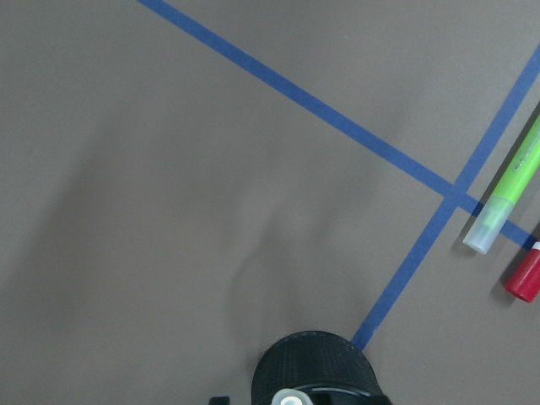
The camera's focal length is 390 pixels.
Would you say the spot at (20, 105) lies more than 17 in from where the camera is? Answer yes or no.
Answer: no
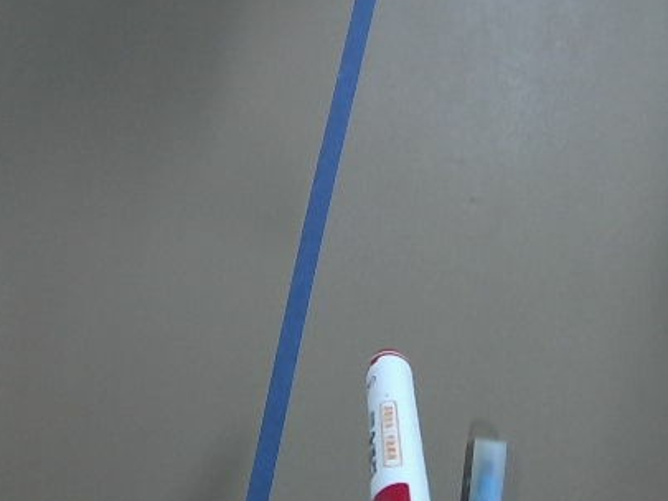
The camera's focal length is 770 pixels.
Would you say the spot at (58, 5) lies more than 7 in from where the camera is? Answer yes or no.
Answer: yes
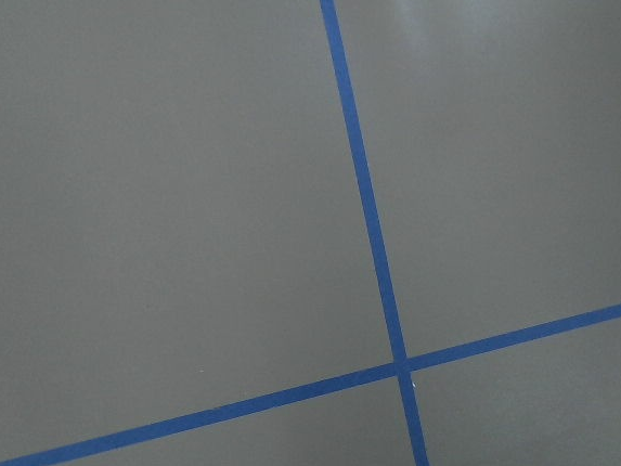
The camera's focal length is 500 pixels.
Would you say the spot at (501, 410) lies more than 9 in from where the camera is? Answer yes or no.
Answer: yes
